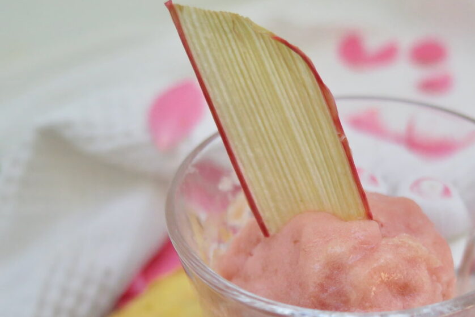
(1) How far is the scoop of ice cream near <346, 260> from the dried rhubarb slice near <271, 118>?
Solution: approximately 3 cm
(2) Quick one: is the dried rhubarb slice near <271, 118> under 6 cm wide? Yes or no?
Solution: yes
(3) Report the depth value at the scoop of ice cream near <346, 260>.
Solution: approximately 17 cm
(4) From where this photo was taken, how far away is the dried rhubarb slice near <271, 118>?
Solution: approximately 18 cm
